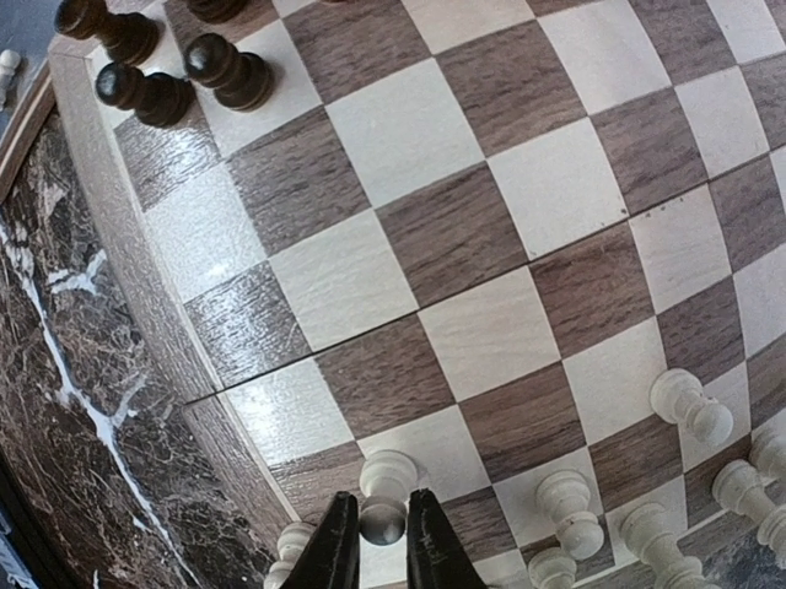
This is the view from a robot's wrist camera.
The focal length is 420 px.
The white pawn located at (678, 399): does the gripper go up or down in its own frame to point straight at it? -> up
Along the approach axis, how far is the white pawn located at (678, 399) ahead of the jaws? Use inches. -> ~0.4 inches
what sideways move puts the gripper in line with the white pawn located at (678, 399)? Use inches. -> right 3.1 inches
